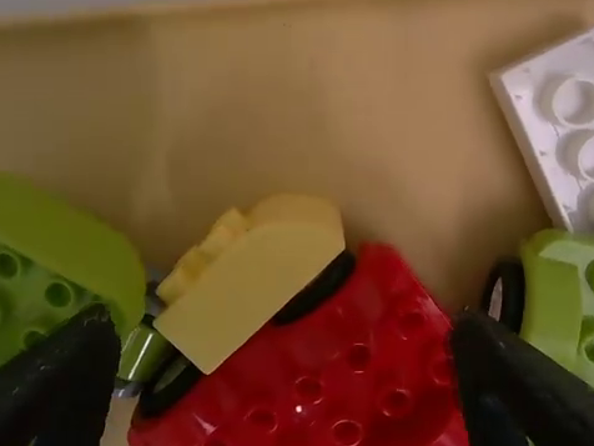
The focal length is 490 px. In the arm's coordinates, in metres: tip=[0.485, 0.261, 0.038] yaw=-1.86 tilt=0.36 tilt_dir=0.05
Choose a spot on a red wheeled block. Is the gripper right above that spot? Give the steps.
Red wheeled block: pixel (337, 382)
Spot straight below the gripper: (293, 288)
Gap right in the image: about 0.010 m
Gap up in the image: about -0.026 m
Image right, in the arm's axes = (cos(yaw), sin(yaw)) = (cos(-1.86), sin(-1.86)) = (-0.285, -0.958)
Image up, in the arm's axes = (-sin(yaw), cos(yaw)) = (0.958, -0.285)
Move = gap right * image right + gap up * image up = 0.010 * (-0.285, -0.958) + (-0.026) * (0.958, -0.285) = (-0.028, -0.002) m
Goal = tip + move = (0.485, 0.261) + (-0.028, -0.002) = (0.457, 0.259) m
Distance to move = sqrt((-0.028)^2 + (-0.002)^2) = 0.028 m
Lined up (within 0.02 m)? 0.028 >= 0.02, so no
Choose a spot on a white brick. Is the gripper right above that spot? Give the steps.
White brick: pixel (593, 133)
Spot straight below the gripper: (293, 288)
Gap right in the image: about 0.074 m
Gap up in the image: about 0.036 m
Image right, in the arm's axes = (cos(yaw), sin(yaw)) = (cos(-1.86), sin(-1.86)) = (-0.285, -0.958)
Image up, in the arm's axes = (-sin(yaw), cos(yaw)) = (0.958, -0.285)
Move = gap right * image right + gap up * image up = 0.074 * (-0.285, -0.958) + 0.036 * (0.958, -0.285) = (0.013, -0.081) m
Goal = tip + move = (0.485, 0.261) + (0.013, -0.081) = (0.498, 0.180) m
Distance to move = sqrt(0.013^2 + (-0.081)^2) = 0.082 m
Lined up (within 0.02 m)? 0.082 >= 0.02, so no
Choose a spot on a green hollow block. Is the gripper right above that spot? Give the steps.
Green hollow block: pixel (20, 277)
Spot straight below the gripper: (293, 288)
Gap right in the image: about -0.067 m
Gap up in the image: about 0.002 m
Image right, in the arm's axes = (cos(yaw), sin(yaw)) = (cos(-1.86), sin(-1.86)) = (-0.285, -0.958)
Image up, in the arm's axes = (-sin(yaw), cos(yaw)) = (0.958, -0.285)
Move = gap right * image right + gap up * image up = -0.067 * (-0.285, -0.958) + 0.002 * (0.958, -0.285) = (0.021, 0.064) m
Goal = tip + move = (0.485, 0.261) + (0.021, 0.064) = (0.506, 0.325) m
Distance to move = sqrt(0.021^2 + 0.064^2) = 0.067 m
Lined up (within 0.02 m)? 0.067 >= 0.02, so no
